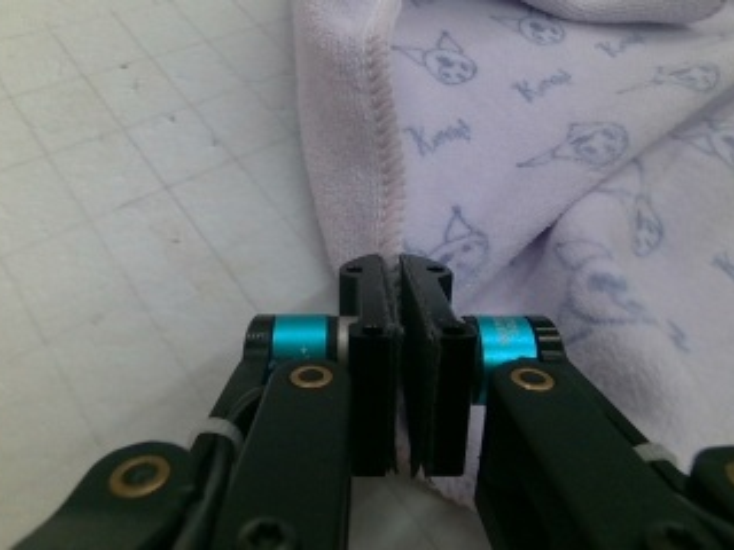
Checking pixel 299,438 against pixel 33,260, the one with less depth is pixel 299,438.
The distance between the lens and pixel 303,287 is 11.7 cm.
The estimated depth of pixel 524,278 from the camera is 12.6 cm.
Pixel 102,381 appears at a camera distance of 9.5 cm.
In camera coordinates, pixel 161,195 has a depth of 12.1 cm.
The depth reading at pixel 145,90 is 13.9 cm.
